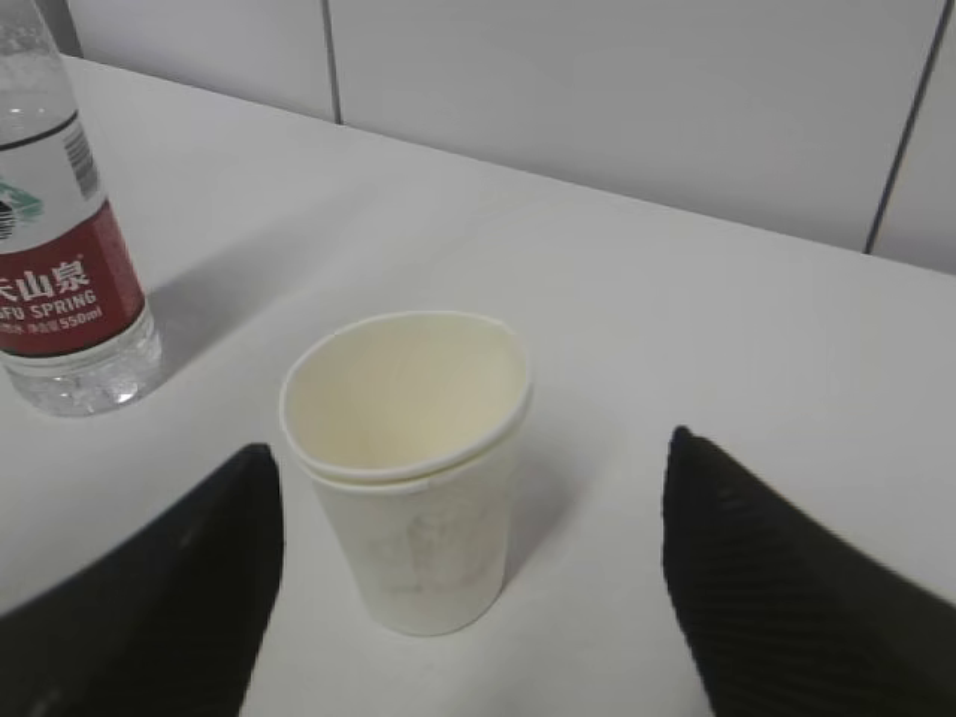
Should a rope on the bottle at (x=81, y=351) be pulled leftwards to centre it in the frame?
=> No.
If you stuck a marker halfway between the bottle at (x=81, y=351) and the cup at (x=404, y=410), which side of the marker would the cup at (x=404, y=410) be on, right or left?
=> Right.
